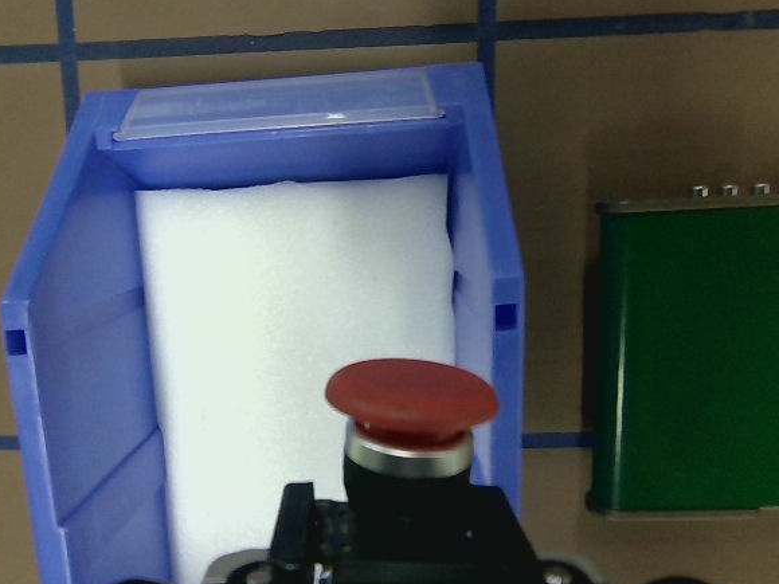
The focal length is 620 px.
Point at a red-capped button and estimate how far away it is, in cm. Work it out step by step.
Location: (404, 402)
Edges: (325, 394), (496, 411)
Size in pixels = sqrt((496 - 325)^2 + (411 - 394)^2) = 172 px
Physical size: about 4.0 cm
Distance = focal length * physical size / size in pixels = 620 * 4.0 / 172 = 14.4 cm
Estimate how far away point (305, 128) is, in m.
0.294
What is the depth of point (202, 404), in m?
0.355
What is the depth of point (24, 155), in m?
0.367
